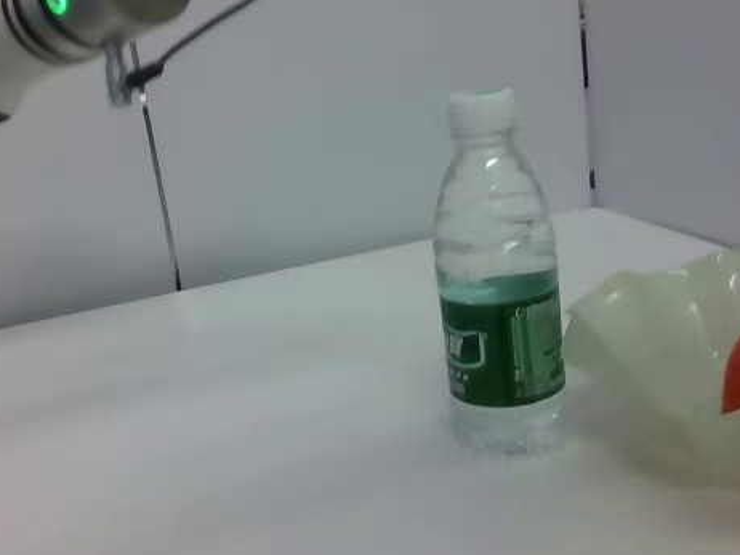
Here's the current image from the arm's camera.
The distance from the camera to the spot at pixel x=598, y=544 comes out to 0.407m.
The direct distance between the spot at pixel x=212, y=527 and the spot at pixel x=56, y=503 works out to 0.096m.
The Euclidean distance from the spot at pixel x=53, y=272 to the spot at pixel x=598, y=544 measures 0.578m.
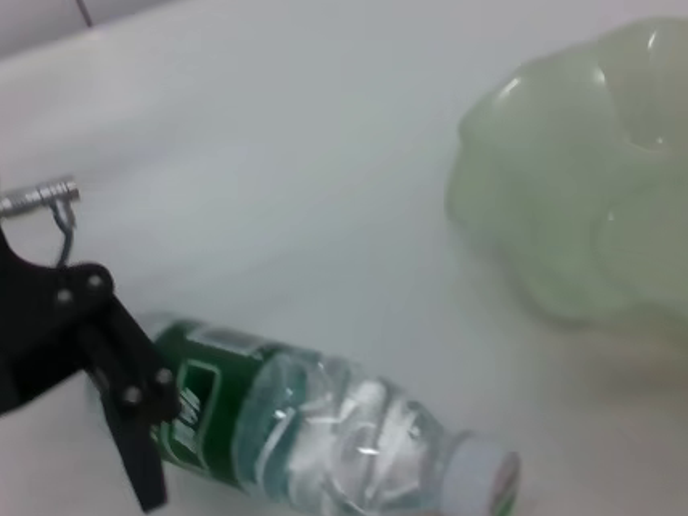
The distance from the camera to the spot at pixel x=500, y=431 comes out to 0.400m.
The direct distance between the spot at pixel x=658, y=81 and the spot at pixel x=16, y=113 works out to 0.445m.
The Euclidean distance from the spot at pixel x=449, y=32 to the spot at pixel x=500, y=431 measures 0.340m.
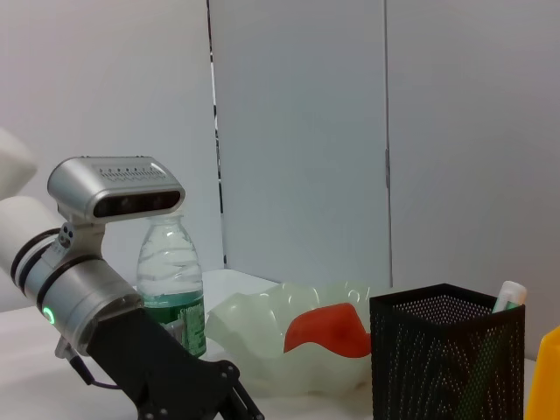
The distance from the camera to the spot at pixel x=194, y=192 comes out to 0.950m.
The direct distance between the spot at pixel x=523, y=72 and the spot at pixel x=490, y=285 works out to 0.218m.
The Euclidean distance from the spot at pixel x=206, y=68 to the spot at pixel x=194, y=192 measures 0.220m.
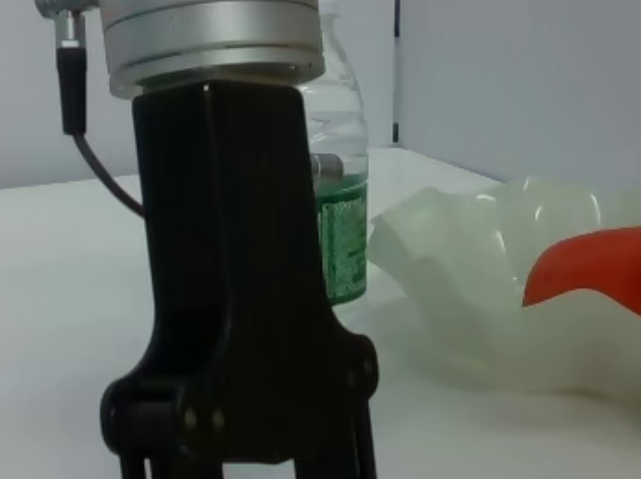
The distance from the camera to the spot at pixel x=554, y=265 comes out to 0.513m.
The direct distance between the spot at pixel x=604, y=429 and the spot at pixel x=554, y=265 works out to 0.084m.
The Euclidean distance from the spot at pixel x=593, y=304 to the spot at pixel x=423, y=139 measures 0.552m.
